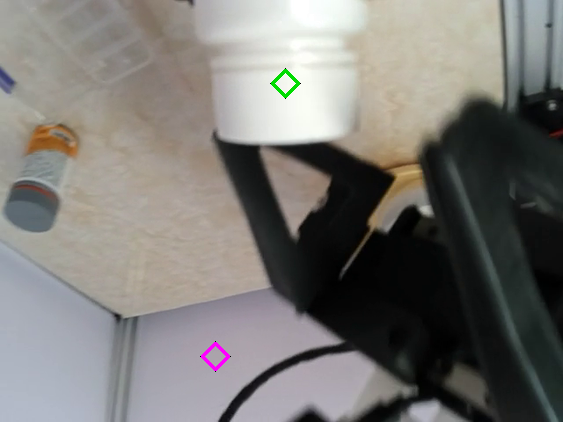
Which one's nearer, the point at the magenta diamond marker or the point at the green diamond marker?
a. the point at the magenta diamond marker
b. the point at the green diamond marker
b
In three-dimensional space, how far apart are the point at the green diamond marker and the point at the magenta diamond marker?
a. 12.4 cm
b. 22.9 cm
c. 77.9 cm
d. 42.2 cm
c
